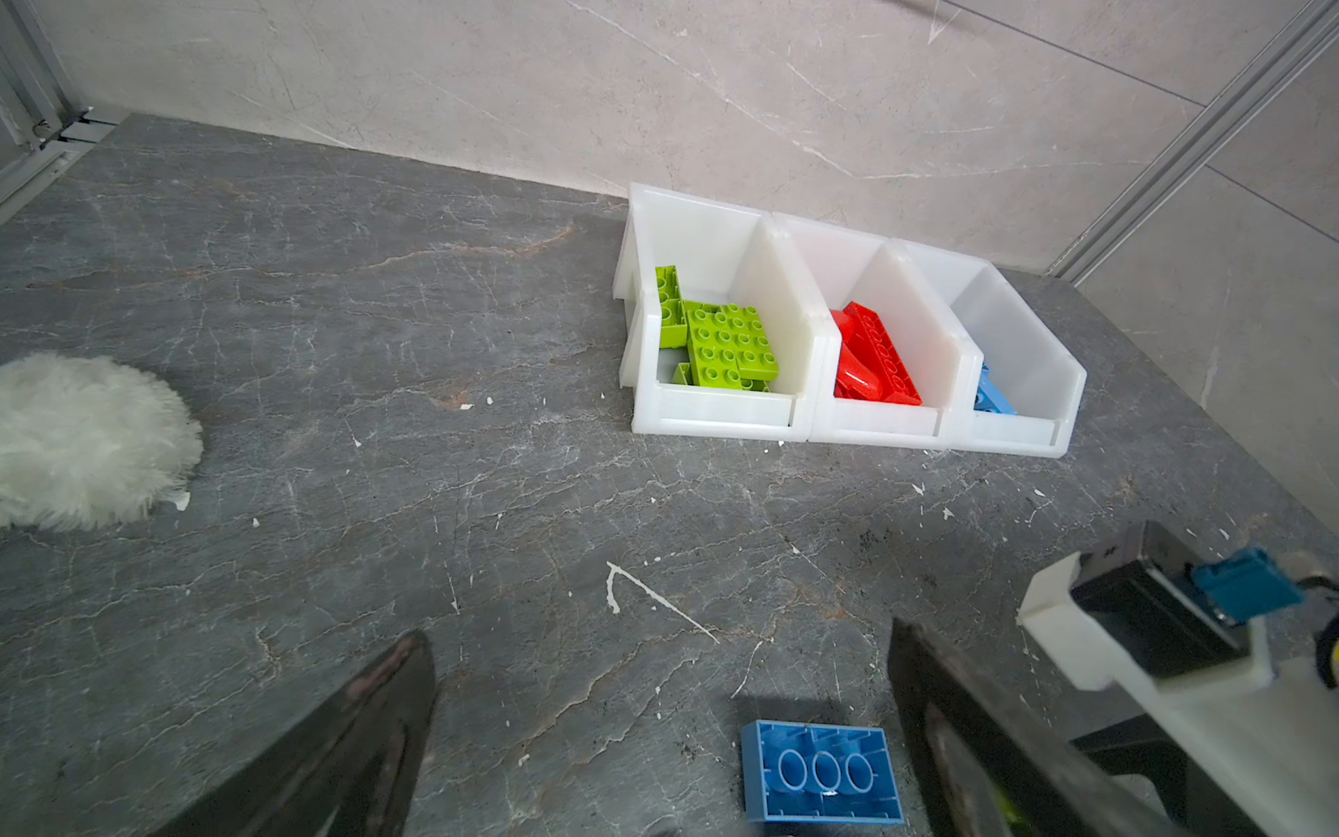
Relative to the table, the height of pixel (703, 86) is 4 in.
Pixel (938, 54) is 7 in above the table.
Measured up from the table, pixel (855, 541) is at 0 in.
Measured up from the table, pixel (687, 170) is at 1 in.
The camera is 10 in above the table.
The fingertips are 6 in off the table.
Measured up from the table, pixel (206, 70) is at 1 in.
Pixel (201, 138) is 0 in above the table.
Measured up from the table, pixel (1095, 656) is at 5 in.
